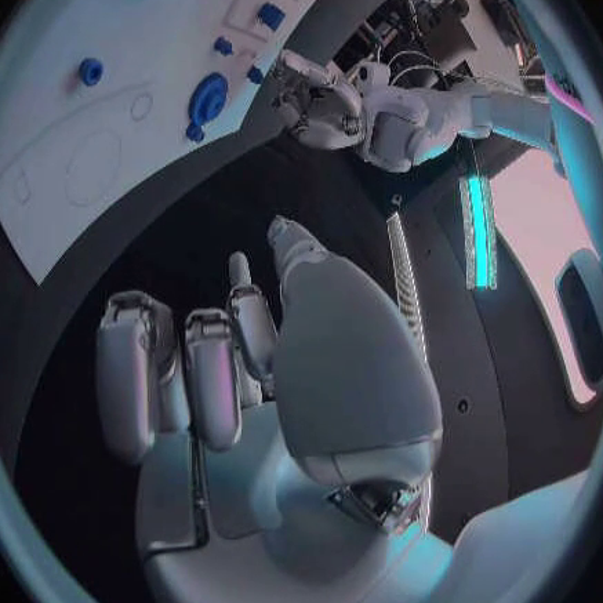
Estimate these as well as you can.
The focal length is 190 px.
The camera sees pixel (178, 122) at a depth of 15.4 cm.
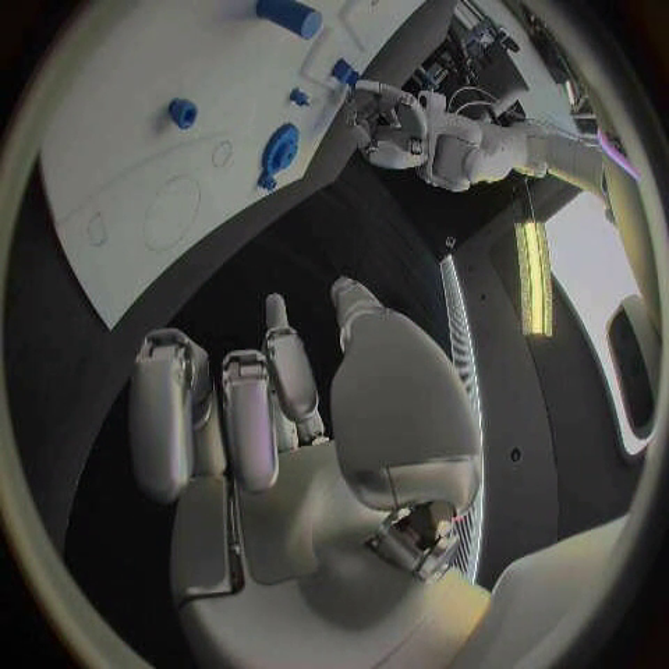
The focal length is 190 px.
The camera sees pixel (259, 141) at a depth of 16.2 cm.
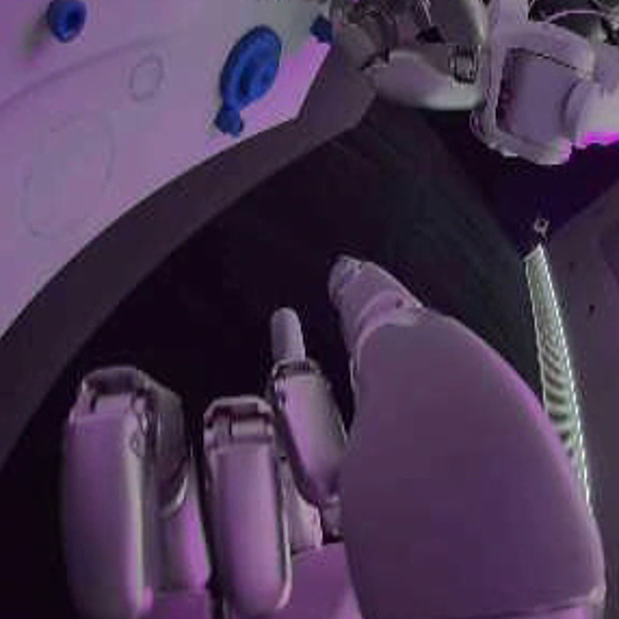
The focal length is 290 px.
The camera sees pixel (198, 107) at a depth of 21.5 cm.
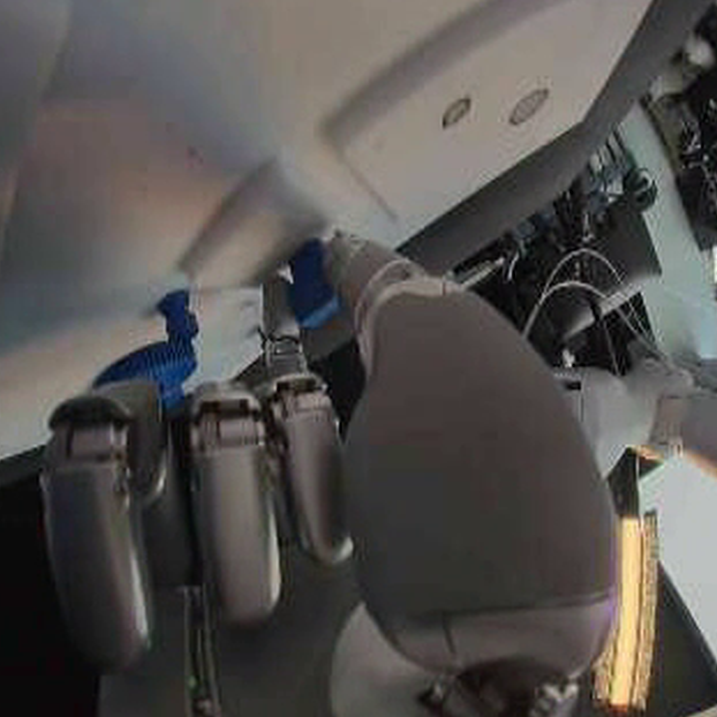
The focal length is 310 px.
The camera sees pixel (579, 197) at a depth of 50.2 cm.
